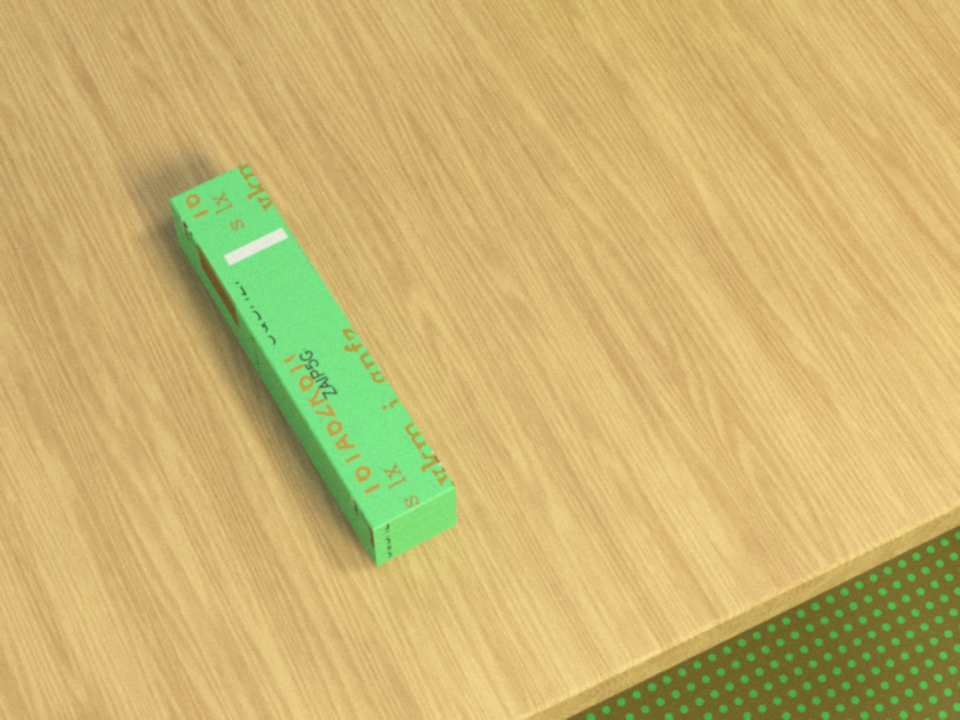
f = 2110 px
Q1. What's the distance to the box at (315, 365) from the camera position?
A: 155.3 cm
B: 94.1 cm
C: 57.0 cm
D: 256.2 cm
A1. B

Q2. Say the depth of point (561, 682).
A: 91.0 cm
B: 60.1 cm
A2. A

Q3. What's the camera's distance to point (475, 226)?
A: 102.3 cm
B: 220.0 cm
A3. A

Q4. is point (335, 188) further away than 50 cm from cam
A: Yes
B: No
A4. A

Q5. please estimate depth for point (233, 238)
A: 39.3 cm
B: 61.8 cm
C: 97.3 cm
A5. C

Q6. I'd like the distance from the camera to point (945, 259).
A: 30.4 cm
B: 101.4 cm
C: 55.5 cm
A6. B

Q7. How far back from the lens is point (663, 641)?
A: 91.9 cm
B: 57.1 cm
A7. A

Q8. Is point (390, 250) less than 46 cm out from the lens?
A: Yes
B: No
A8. B

